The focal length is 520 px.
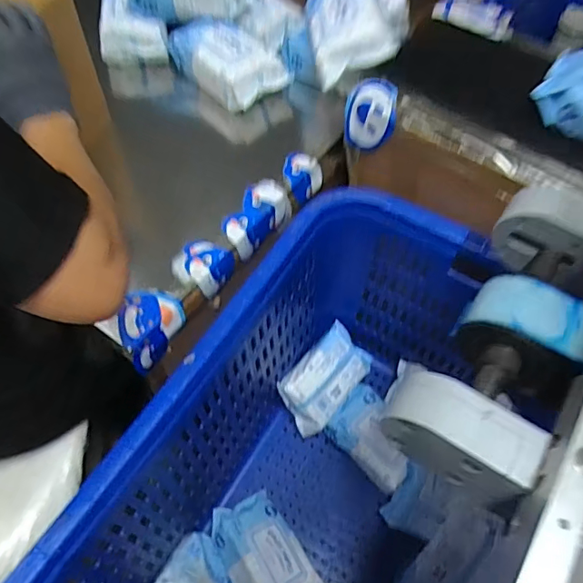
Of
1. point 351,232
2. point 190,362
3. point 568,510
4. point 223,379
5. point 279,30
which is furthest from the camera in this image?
point 279,30

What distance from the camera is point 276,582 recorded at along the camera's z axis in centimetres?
69.8

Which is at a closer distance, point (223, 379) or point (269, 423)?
point (223, 379)

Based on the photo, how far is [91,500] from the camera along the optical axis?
49.8 cm

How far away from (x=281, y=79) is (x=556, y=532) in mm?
684

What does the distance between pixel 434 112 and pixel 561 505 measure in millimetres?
481

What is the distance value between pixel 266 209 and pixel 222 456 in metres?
0.37

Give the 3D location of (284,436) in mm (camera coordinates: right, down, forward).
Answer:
(-12, 246, 882)

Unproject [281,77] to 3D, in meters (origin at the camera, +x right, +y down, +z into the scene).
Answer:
(-0.016, -0.319, 0.775)

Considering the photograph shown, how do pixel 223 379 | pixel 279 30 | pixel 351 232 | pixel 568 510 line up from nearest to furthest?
pixel 568 510 → pixel 223 379 → pixel 351 232 → pixel 279 30

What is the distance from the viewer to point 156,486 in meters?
0.59

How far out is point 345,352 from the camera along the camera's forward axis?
87.6 cm

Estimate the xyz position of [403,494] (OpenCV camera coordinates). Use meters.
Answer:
(0.172, 0.311, 0.794)

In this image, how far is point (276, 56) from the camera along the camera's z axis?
2.572 feet

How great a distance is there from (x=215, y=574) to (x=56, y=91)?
0.65 metres

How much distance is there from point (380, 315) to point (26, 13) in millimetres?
626

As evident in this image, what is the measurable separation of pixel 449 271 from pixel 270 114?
0.36 m

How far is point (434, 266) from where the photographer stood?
0.72 metres

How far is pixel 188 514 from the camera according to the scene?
2.449ft

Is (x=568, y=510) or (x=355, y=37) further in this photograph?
(x=355, y=37)

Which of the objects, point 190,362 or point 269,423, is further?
point 269,423

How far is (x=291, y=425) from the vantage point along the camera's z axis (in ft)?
2.93

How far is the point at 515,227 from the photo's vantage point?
46.4 centimetres
